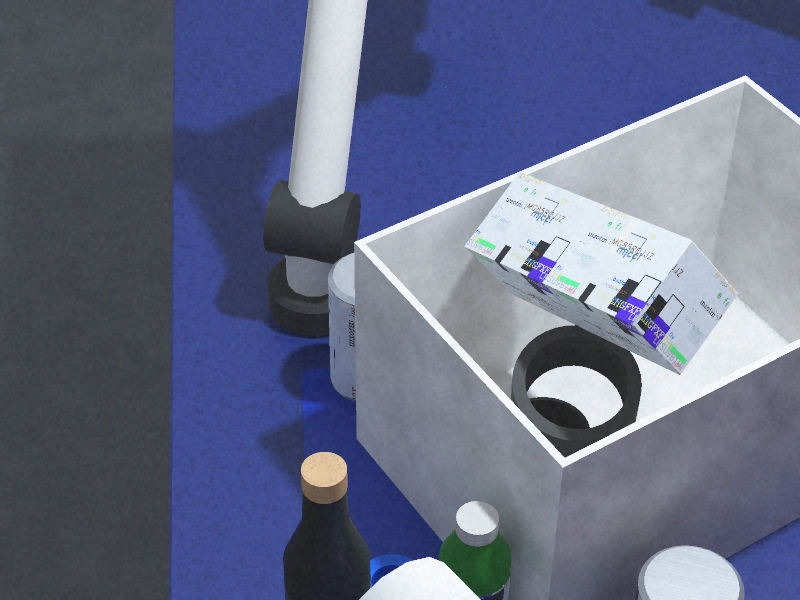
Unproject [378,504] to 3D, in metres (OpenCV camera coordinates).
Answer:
(-0.017, 0.163, 1.466)

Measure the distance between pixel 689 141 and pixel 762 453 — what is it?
29.2 cm

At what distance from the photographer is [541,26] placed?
1933 mm

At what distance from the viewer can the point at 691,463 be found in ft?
4.278

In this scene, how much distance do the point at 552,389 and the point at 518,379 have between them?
0.206m

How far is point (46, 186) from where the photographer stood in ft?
9.420

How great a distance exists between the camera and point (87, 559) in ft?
7.710

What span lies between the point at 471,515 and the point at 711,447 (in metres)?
0.180

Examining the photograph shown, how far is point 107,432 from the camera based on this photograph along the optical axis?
2505 millimetres

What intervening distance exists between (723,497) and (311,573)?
33.1cm

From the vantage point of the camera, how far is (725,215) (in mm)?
1604

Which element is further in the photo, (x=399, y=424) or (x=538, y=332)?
(x=538, y=332)

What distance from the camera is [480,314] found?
1.497 m

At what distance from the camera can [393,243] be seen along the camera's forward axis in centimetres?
138.0

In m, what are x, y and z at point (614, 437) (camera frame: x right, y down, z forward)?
(0.143, 0.092, 1.227)

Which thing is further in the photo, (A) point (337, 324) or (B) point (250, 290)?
(B) point (250, 290)

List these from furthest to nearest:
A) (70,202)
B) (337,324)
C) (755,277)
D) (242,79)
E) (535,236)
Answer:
(70,202), (242,79), (755,277), (337,324), (535,236)
